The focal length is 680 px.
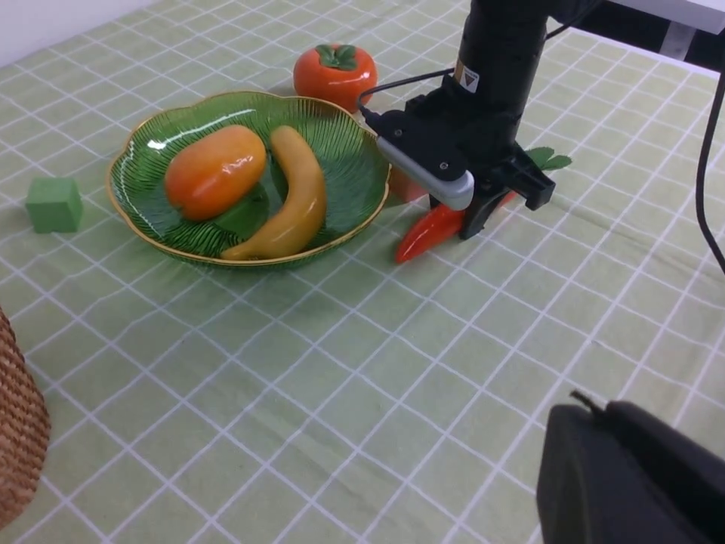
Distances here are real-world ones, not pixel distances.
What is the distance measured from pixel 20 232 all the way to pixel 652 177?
622mm

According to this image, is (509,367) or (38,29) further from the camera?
(38,29)

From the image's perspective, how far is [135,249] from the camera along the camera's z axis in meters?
0.59

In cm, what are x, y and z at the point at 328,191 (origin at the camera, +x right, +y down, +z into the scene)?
(-3.1, -7.3, 62.0)

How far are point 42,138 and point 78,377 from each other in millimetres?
339

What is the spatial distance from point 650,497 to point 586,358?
0.47 metres

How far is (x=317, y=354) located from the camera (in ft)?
1.72

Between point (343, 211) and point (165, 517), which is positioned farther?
point (343, 211)

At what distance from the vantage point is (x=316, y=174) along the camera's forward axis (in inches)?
23.05

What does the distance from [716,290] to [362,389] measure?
12.90 inches

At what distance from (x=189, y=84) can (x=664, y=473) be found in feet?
2.61

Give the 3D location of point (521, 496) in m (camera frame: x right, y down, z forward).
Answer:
(0.103, 0.145, 0.448)

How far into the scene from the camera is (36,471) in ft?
1.39

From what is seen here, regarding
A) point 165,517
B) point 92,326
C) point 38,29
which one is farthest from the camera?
point 38,29

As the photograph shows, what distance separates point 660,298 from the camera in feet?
1.94

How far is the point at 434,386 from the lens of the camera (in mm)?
509

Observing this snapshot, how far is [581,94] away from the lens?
84.8 cm

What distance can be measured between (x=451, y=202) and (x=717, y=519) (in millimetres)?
402

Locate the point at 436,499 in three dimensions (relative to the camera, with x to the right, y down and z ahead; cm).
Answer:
(4.7, 14.6, 44.1)

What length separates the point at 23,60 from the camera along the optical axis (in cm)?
83.0

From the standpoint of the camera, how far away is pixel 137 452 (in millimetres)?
449

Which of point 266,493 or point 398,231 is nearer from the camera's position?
point 266,493

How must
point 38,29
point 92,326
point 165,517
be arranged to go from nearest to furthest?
point 165,517 → point 92,326 → point 38,29
